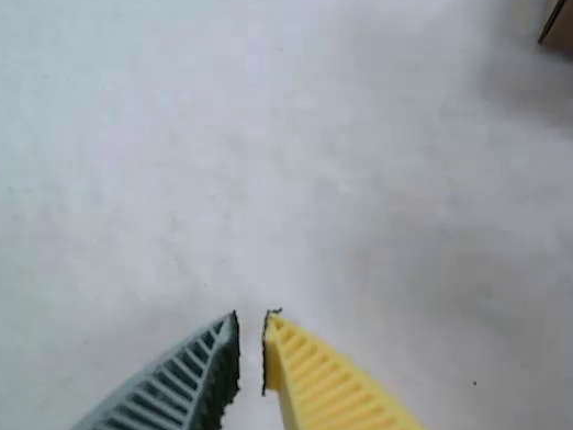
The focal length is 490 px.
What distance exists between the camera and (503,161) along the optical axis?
0.188 metres

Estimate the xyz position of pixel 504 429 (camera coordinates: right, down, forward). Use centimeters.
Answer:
(6.5, 6.4, 15.0)

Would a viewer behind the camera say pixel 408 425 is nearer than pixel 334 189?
Yes

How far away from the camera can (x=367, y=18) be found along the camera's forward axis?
229mm

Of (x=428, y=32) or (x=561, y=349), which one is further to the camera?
(x=428, y=32)

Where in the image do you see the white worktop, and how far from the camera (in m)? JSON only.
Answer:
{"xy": [134, 132], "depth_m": 0.219}

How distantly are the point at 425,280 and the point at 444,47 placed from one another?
10.4 centimetres

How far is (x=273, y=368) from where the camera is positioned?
4.66 inches

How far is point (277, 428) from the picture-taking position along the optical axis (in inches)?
6.25

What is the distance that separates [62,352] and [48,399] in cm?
1.6

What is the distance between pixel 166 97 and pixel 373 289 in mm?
128

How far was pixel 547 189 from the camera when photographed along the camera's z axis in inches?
7.12

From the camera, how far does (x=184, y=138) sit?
0.214 meters

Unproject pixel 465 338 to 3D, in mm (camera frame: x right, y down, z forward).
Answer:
(58, 40, 163)

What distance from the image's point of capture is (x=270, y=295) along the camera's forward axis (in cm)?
17.8

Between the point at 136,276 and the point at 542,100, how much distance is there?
0.559 feet

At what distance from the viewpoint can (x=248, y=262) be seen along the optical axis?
0.184 meters
